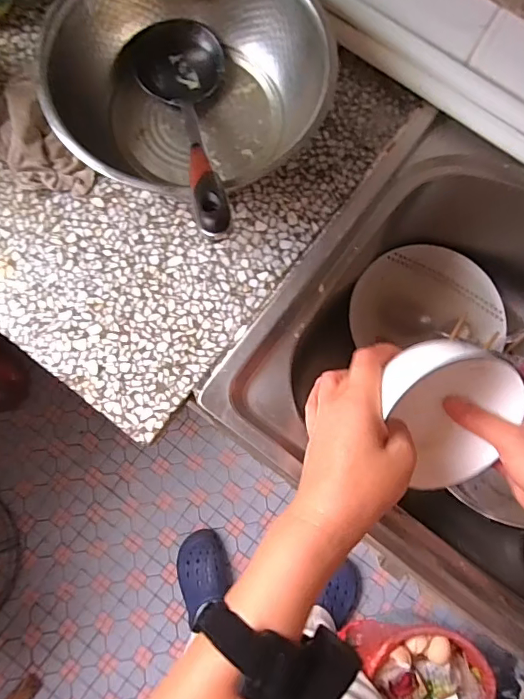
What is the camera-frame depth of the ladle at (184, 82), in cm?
40.9
